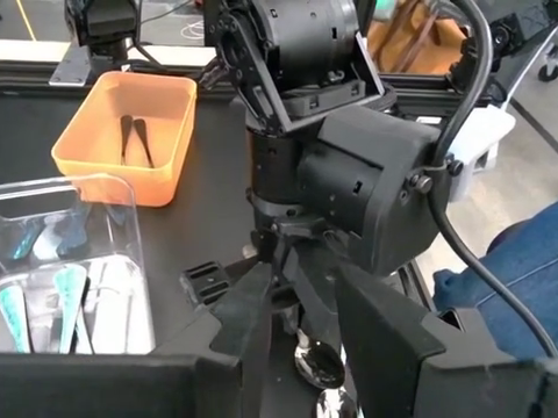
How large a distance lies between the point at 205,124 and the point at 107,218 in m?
0.257

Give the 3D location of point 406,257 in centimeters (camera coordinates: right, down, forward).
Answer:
(6.9, 2.6, 20.7)

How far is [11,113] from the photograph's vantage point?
20.88 inches

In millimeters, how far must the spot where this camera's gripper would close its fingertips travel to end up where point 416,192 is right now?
100

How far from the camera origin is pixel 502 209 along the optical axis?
1.782m

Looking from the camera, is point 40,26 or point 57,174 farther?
point 40,26

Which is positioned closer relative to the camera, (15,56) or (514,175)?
(15,56)

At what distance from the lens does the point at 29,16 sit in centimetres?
231.1

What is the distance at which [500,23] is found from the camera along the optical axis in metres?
0.600

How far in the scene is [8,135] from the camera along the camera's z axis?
0.498 meters

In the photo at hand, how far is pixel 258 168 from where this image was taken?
24.8 cm

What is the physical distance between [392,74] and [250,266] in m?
0.548

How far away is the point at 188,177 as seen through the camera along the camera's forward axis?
48.6 cm

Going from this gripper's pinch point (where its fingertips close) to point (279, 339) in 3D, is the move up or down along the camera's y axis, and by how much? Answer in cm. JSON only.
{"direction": "down", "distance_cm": 10.3}

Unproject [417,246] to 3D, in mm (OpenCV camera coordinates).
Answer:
(77, 21, 211)

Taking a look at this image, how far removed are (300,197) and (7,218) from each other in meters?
0.262

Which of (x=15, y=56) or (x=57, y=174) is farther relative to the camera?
(x=15, y=56)

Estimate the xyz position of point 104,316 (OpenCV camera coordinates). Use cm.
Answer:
(-16.5, 10.2, 34.8)

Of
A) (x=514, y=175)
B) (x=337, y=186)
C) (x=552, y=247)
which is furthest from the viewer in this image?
(x=514, y=175)

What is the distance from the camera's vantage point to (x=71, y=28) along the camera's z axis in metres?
0.523

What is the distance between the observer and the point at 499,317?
548 mm

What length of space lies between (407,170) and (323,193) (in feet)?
0.154

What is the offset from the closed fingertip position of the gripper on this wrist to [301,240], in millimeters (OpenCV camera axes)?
(9, 2, 157)

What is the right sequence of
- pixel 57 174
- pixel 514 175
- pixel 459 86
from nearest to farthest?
pixel 57 174 < pixel 459 86 < pixel 514 175

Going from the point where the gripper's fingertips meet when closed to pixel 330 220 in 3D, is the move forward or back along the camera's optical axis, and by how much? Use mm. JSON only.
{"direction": "forward", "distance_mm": 99}

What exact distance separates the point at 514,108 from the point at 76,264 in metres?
2.769

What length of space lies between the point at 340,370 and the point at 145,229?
25.4 centimetres
